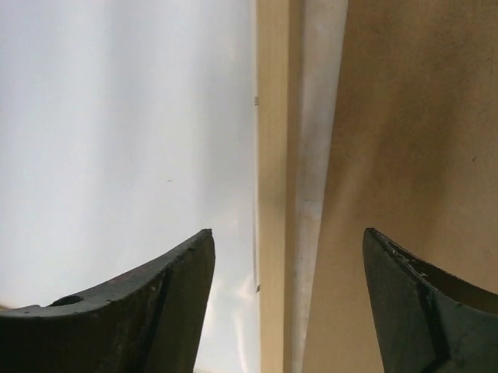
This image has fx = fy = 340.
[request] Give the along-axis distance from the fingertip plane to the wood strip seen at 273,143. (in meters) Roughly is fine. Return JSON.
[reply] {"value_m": 0.05}
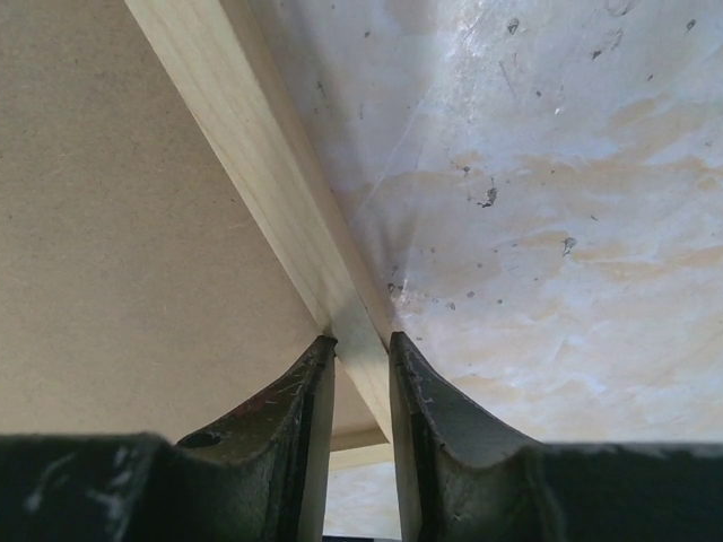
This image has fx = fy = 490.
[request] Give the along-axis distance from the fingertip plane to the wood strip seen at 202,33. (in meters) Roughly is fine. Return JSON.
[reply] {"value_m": 0.01}
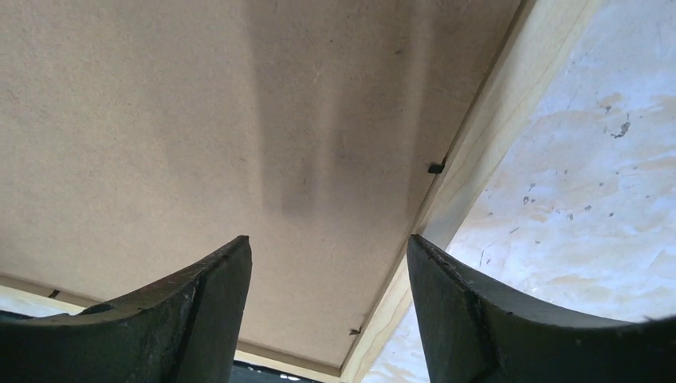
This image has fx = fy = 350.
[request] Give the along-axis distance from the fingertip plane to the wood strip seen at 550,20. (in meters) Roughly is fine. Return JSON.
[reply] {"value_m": 0.02}
